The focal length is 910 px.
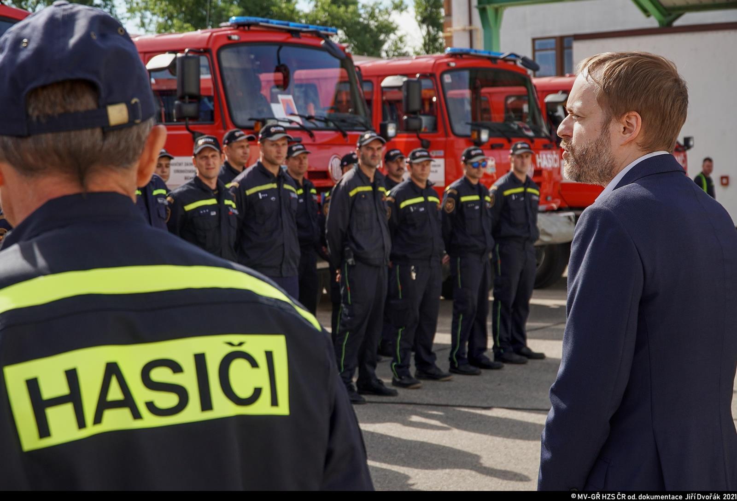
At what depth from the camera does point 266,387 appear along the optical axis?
1.24m

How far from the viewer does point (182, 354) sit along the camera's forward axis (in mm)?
1182

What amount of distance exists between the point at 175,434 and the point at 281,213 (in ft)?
18.8

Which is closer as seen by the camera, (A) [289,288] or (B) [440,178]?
(A) [289,288]

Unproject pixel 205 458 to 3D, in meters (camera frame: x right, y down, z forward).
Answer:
(-0.21, 0.27, 1.19)

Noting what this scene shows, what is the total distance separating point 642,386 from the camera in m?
2.00

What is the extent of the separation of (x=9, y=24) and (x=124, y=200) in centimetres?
578

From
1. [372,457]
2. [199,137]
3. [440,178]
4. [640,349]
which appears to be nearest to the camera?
[640,349]

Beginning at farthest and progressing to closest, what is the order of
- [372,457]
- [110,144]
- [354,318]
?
[354,318] > [372,457] > [110,144]

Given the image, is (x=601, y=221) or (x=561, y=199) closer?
(x=601, y=221)

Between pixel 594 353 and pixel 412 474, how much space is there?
315cm

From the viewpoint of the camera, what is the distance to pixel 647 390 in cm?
200

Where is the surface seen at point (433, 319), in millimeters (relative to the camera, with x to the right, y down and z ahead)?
(538, 569, 7492)

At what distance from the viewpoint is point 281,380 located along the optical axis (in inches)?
49.3

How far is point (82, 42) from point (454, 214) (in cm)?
686

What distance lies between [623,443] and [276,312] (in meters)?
1.06

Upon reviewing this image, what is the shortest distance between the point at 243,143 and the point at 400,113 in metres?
4.14

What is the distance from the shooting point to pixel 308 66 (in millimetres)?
9328

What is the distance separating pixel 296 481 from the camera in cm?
127

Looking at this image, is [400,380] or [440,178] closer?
[400,380]

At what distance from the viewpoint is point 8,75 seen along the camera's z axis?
48.0 inches

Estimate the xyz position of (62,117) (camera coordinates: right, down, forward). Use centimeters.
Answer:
(-41, -18, 121)

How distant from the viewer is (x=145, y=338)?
117 cm
